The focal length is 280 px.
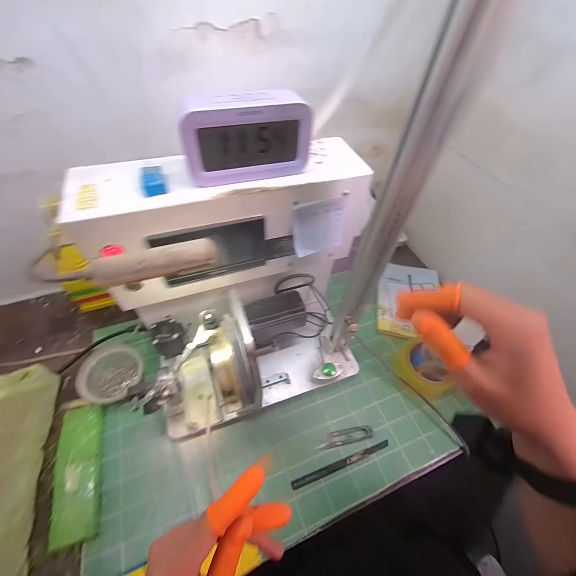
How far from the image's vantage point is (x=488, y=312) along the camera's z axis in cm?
20.9

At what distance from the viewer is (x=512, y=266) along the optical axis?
587mm

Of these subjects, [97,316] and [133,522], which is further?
[97,316]

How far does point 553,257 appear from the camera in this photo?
52.6 centimetres

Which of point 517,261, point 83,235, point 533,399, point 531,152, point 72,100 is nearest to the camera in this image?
point 533,399

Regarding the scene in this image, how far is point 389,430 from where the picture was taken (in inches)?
19.33

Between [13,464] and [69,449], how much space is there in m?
0.063

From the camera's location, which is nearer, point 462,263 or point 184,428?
point 184,428

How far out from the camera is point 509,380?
0.675ft

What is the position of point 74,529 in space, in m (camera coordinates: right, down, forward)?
(-0.290, 0.328, 0.381)

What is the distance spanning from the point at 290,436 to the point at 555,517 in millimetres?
336

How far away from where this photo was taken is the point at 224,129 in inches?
11.01

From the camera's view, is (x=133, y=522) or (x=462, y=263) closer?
(x=133, y=522)

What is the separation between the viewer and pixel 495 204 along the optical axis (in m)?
0.591

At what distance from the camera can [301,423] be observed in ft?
1.635

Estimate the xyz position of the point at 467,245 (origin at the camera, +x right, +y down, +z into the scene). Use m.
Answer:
(0.419, -0.099, 0.658)

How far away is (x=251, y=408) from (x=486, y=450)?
0.320 meters

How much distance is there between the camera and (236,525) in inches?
8.71

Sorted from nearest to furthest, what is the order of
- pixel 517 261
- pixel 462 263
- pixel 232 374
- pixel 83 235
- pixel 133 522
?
pixel 83 235 < pixel 232 374 < pixel 133 522 < pixel 517 261 < pixel 462 263

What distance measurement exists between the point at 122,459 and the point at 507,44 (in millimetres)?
926

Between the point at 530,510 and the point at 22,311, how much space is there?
2.973 ft

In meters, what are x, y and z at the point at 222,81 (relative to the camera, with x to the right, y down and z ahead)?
(-0.107, -0.336, 0.458)

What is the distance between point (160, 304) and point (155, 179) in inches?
9.66
